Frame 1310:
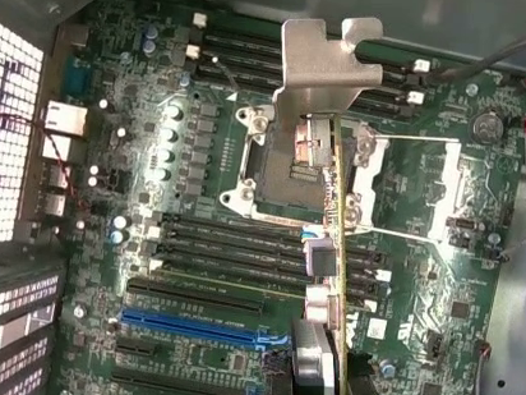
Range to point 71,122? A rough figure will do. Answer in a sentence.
Seen from the camera, point 71,122 lies at a depth of 12 inches.

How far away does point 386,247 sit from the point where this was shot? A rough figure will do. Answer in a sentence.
Seen from the camera, point 386,247 lies at a depth of 13 inches.

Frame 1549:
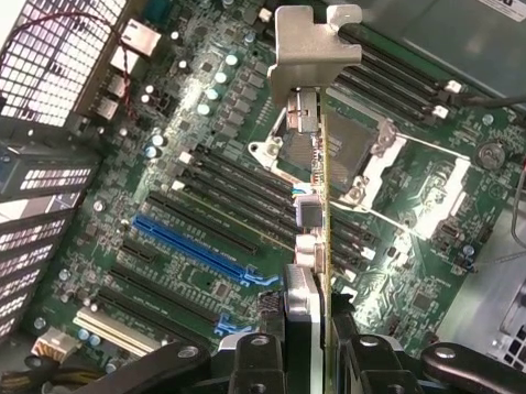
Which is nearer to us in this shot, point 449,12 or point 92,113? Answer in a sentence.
Looking at point 449,12 and point 92,113, what sits nearer the lens is point 449,12.

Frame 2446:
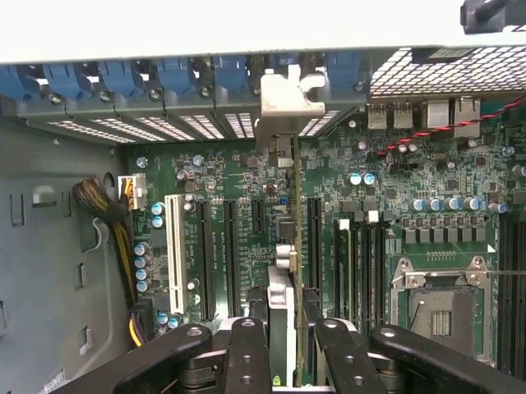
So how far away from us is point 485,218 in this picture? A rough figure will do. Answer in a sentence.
In this image, the depth of point 485,218 is roughly 9 inches.

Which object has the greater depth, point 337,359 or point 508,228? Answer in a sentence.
Of the pair point 337,359 and point 508,228, the one farther out is point 508,228.

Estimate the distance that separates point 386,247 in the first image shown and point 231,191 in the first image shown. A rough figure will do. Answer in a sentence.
Point 386,247 in the first image shown and point 231,191 in the first image shown are 4 inches apart.

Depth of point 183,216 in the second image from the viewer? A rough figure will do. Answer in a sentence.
The picture puts point 183,216 in the second image at a depth of 13 inches.

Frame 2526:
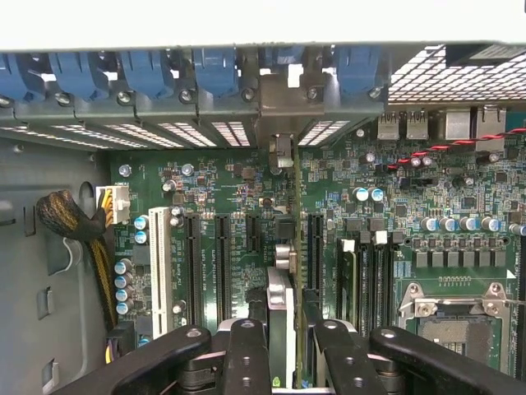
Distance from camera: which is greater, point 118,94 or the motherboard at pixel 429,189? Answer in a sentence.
Of point 118,94 and the motherboard at pixel 429,189, the camera is farther from the motherboard at pixel 429,189.

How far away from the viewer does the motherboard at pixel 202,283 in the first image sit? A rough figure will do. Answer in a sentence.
The distance from the camera to the motherboard at pixel 202,283 in the first image is 13 inches.

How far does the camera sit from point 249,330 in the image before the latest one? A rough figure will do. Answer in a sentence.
From where the picture was taken, point 249,330 in the image before the latest one is about 4 inches away.

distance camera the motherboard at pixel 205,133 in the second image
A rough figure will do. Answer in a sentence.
Looking through the camera, the motherboard at pixel 205,133 in the second image is about 13 inches away.

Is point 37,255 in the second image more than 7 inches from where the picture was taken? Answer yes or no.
yes

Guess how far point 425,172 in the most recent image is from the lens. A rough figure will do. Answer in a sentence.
Point 425,172 in the most recent image sits 8 inches from the camera.

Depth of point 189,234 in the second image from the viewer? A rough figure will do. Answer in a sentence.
Seen from the camera, point 189,234 in the second image lies at a depth of 13 inches.

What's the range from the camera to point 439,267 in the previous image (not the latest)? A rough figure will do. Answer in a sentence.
Point 439,267 in the previous image (not the latest) sits 9 inches from the camera.

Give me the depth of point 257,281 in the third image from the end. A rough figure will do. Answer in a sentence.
Point 257,281 in the third image from the end lies at roughly 13 inches from the camera.

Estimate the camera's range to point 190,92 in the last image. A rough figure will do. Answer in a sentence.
Seen from the camera, point 190,92 in the last image lies at a depth of 4 inches.

